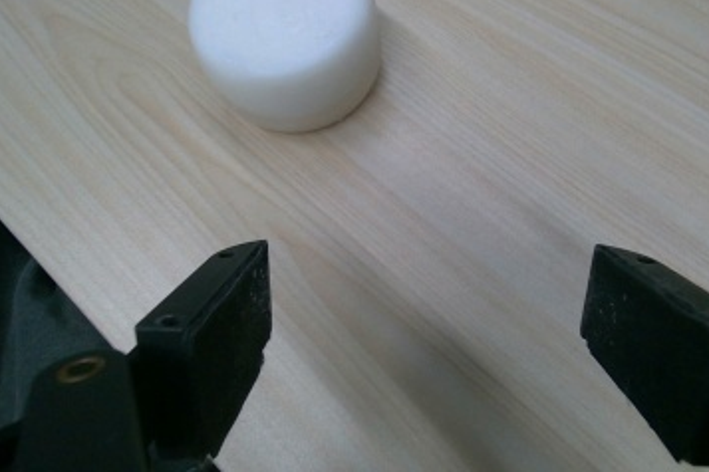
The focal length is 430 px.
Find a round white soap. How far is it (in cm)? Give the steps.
Position in the image: (286, 48)
Edges: (201, 63), (378, 63)
Size in the image = 378 - 201 = 177 px
True size ≈ 6.0 cm
Distance = focal length * true size / size in the image = 430 * 6.0 / 177 = 14.6 cm
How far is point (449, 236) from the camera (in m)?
0.15
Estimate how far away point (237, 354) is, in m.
0.08
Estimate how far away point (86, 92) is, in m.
0.18
